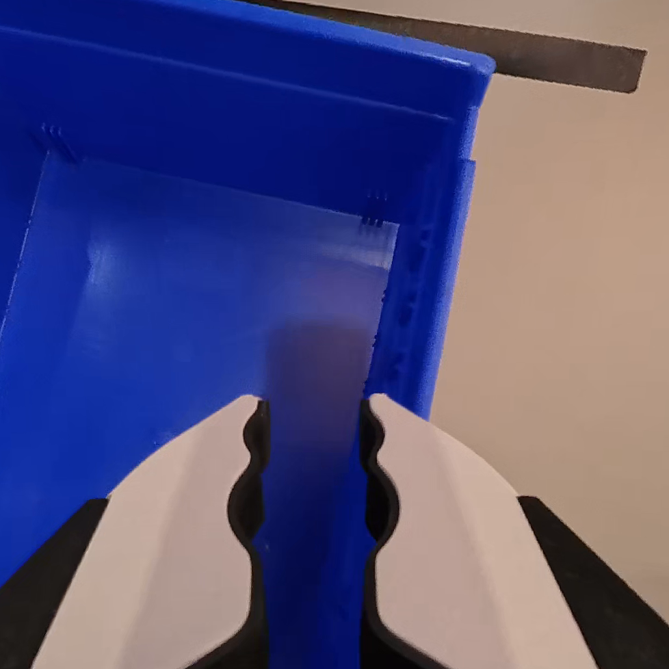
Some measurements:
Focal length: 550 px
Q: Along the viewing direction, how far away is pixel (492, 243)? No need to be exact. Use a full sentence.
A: From where the picture was taken, pixel (492, 243) is about 12 inches away.
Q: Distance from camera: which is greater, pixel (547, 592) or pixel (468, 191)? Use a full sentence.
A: Between pixel (468, 191) and pixel (547, 592), the one that lies farther from the camera is pixel (468, 191).
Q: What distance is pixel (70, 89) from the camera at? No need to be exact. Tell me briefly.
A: The camera sees pixel (70, 89) at a depth of 10 inches.
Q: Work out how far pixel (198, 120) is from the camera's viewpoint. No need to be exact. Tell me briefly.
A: The camera's distance to pixel (198, 120) comes out to 10 inches.
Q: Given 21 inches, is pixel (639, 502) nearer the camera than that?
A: Yes.
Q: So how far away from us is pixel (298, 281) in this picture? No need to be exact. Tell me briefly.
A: Measured from the camera, pixel (298, 281) is 11 inches away.
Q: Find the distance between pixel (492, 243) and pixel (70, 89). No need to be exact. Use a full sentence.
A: Pixel (70, 89) lies at a distance from pixel (492, 243) of about 8 inches.
